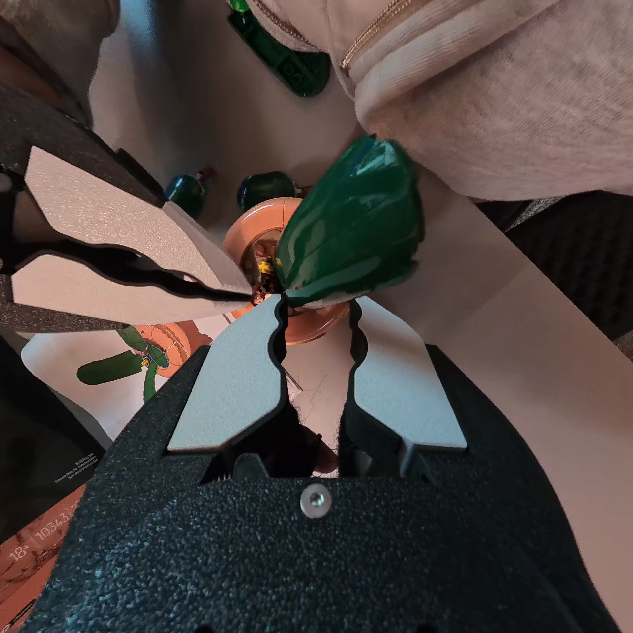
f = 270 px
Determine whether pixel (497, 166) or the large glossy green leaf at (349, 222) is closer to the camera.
The large glossy green leaf at (349, 222).

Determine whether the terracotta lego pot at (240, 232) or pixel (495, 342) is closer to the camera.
The terracotta lego pot at (240, 232).

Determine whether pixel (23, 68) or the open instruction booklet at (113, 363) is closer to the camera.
Pixel (23, 68).

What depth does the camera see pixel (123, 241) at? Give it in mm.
~110mm.

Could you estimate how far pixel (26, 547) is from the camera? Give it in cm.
~18.0cm.

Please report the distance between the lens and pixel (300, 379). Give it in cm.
~22.5cm.

